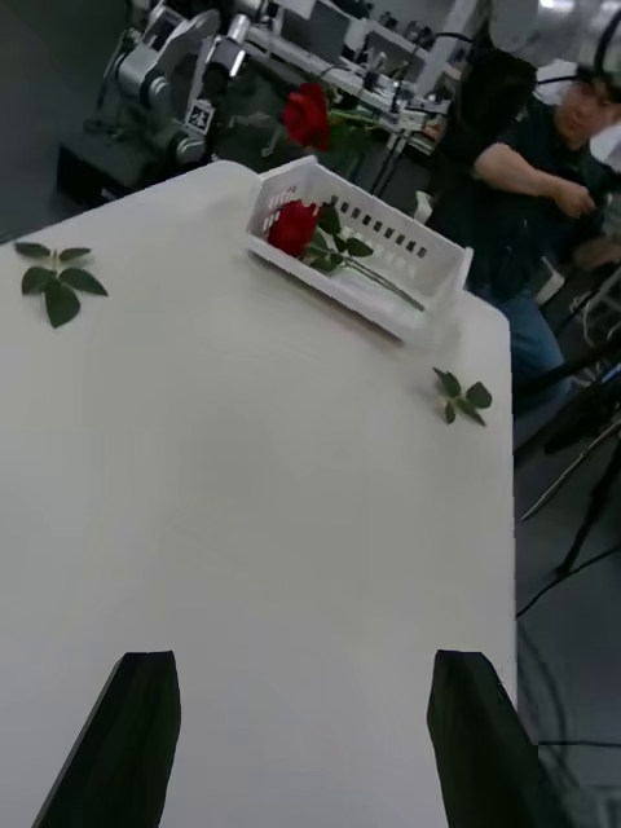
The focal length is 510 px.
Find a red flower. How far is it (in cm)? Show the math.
Location: (293, 227)
Edge pixels: (282, 250), (305, 204)
Size in the image = sqrt((305 - 282)^2 + (250 - 204)^2) = 51 px
Real size ≈ 8.3 cm
Depth = focal length * real size / size in the image = 510 * 8.3 / 51 = 83.0 cm
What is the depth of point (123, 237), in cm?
73.7
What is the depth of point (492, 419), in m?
0.790
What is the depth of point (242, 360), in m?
0.648
